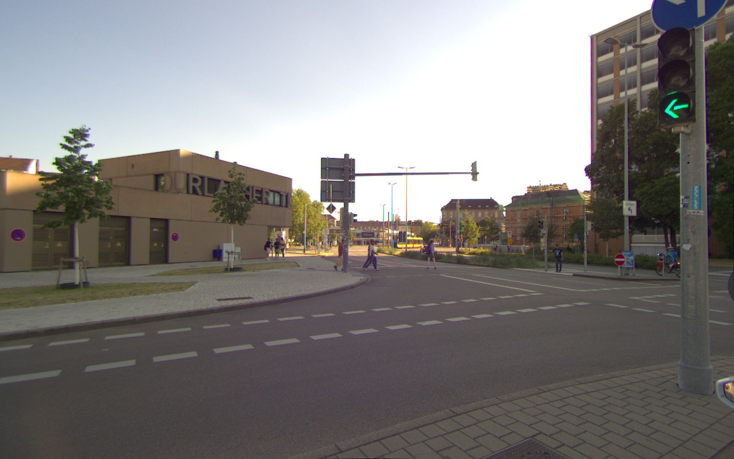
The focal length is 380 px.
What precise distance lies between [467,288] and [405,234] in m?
42.4

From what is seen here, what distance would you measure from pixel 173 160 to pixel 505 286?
2319 cm

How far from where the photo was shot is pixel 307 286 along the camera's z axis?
472 inches

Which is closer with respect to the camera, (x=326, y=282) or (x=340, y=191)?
(x=326, y=282)

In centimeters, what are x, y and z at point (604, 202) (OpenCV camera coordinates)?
(2224, -267, 3561)

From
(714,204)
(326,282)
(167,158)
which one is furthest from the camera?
(714,204)

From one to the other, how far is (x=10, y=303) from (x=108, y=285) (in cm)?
423

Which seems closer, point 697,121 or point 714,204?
point 697,121

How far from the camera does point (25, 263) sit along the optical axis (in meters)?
18.1

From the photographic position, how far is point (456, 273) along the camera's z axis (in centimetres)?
1699

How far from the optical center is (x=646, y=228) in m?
50.0

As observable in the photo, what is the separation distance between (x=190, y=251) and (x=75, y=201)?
42.4 feet

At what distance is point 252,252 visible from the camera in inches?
1280

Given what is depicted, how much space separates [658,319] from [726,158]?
113 feet

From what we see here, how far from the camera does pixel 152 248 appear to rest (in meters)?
24.4

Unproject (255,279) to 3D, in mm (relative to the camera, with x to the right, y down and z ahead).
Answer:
(-4401, 1739, 14514)

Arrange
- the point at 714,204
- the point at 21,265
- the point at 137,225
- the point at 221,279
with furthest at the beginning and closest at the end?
the point at 714,204, the point at 137,225, the point at 21,265, the point at 221,279

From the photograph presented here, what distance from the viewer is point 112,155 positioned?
28.4 meters

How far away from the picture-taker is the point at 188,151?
26.5 metres

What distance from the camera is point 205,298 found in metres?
9.32

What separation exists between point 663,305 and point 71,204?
18660 millimetres

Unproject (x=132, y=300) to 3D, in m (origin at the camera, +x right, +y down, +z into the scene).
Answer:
(-5.77, 1.58, 9.14)

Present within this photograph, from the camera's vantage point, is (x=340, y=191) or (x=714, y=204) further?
(x=714, y=204)
